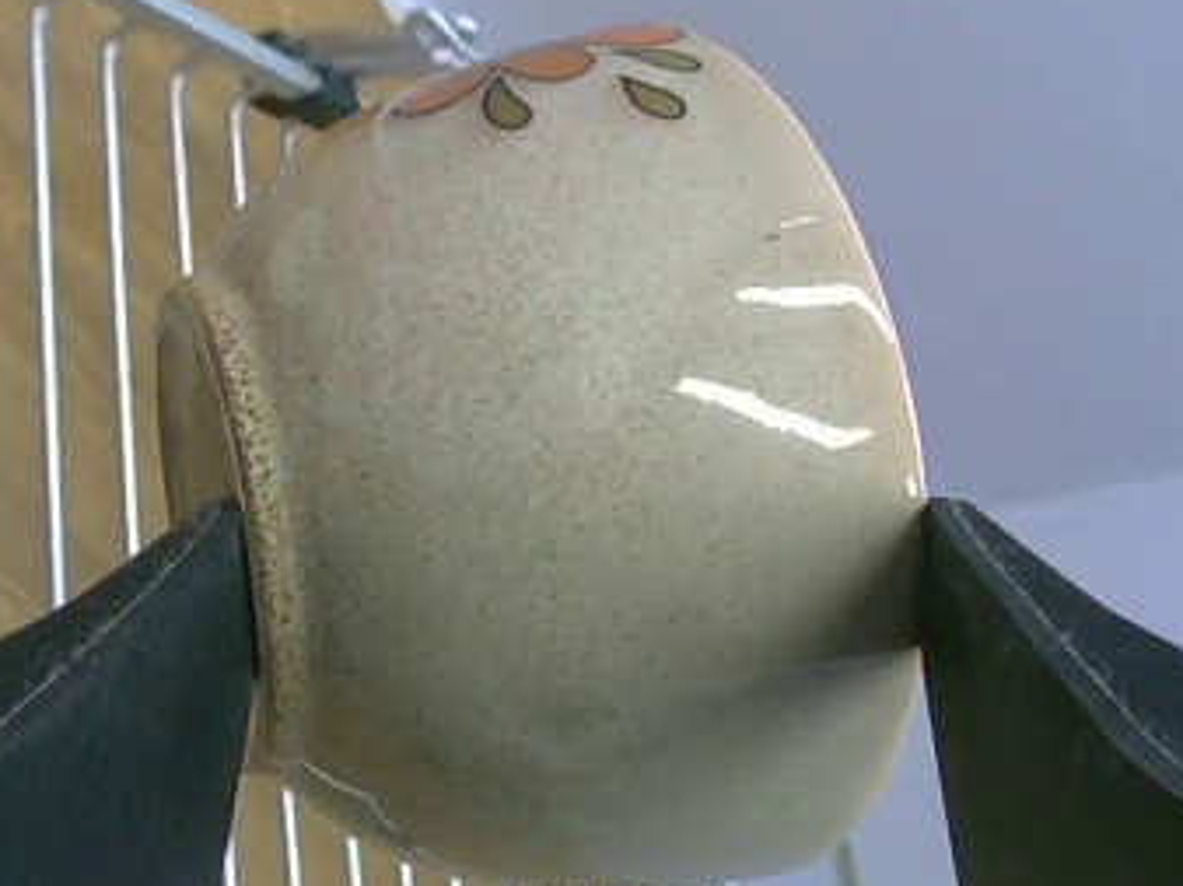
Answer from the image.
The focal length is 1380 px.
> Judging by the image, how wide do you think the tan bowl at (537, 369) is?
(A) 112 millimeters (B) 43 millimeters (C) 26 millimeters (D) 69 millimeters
D
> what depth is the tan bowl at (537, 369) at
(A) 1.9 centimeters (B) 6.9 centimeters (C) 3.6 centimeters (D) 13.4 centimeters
D
